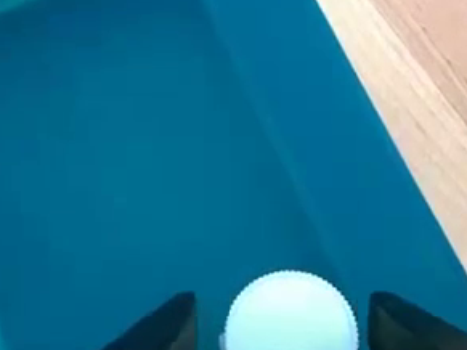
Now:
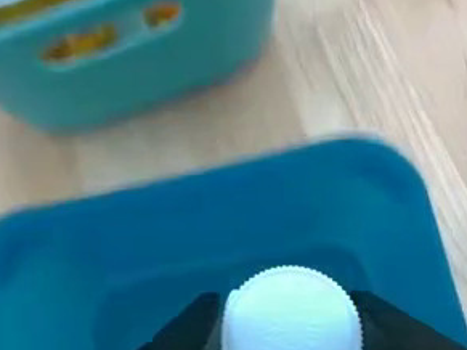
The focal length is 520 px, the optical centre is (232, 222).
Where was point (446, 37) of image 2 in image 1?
out of view
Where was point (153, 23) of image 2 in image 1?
out of view
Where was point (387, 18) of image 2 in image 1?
out of view
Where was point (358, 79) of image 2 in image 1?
out of view
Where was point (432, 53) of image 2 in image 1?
out of view
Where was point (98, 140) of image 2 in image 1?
out of view
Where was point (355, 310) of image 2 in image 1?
on the gripper
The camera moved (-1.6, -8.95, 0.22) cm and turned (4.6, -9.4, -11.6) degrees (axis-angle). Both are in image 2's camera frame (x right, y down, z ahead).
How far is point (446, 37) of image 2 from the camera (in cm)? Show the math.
Same point in image 1: out of view, so can't triangulate
Depth ≈ 21.1 cm
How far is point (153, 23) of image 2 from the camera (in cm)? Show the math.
Same point in image 1: out of view, so can't triangulate
Depth ≈ 17.2 cm
